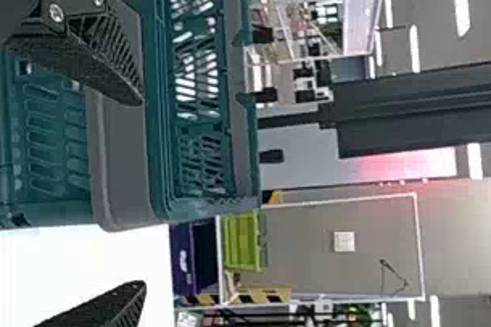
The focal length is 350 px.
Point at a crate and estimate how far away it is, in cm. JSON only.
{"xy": [247, 256], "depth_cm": 197.4}
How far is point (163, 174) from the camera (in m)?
0.271
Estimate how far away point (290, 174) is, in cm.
229.2
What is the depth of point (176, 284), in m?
1.785
